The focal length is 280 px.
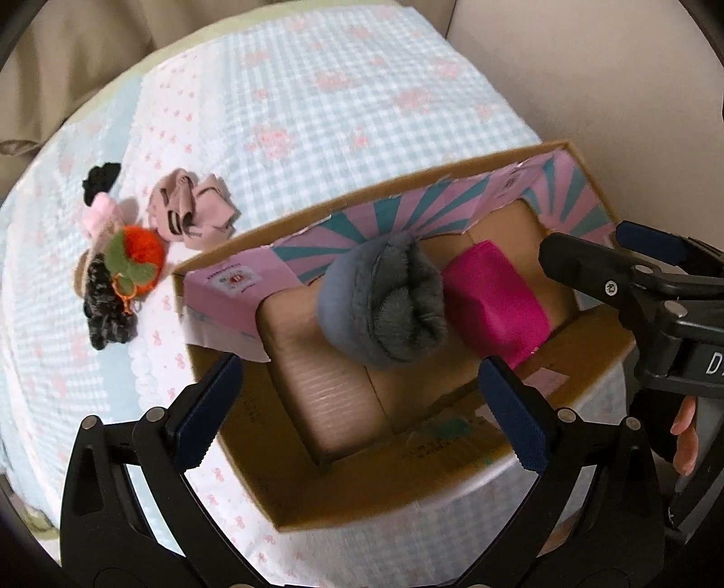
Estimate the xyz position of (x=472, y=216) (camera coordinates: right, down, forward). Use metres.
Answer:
(0.083, -0.050, 0.197)

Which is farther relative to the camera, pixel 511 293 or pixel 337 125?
pixel 337 125

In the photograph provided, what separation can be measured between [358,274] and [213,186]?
0.19m

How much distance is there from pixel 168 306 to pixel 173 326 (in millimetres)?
21

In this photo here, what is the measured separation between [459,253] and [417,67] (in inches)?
10.94

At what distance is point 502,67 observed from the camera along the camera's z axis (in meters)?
0.40

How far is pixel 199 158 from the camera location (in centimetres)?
25.8

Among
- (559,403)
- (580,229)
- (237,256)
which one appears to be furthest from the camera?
(580,229)

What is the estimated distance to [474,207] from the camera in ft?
0.60

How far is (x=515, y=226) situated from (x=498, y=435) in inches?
6.75

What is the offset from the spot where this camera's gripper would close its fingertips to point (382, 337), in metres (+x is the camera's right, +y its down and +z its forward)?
(0.010, -0.008, 0.006)

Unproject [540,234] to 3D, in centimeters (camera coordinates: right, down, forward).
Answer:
(16.1, -4.4, 21.5)

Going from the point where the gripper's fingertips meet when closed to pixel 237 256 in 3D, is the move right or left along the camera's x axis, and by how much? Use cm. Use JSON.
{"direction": "left", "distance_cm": 6.9}

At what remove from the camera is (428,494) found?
0.10 metres

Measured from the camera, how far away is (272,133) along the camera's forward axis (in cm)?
26.0

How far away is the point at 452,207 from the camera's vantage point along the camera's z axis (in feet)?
0.57

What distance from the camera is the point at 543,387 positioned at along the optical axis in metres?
0.13

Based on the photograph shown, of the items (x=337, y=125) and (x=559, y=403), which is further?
(x=337, y=125)

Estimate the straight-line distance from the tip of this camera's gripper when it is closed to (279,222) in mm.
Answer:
79

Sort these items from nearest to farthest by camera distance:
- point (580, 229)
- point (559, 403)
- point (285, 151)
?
point (559, 403), point (580, 229), point (285, 151)

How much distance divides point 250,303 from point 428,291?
0.12 metres

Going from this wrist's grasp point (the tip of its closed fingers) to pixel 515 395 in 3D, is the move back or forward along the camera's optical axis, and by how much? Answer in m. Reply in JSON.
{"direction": "back", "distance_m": 0.054}

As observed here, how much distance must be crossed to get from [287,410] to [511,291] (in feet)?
0.58

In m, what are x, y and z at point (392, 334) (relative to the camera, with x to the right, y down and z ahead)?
(0.015, 0.025, 0.136)

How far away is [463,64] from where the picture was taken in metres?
0.29

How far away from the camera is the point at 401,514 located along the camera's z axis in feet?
0.32
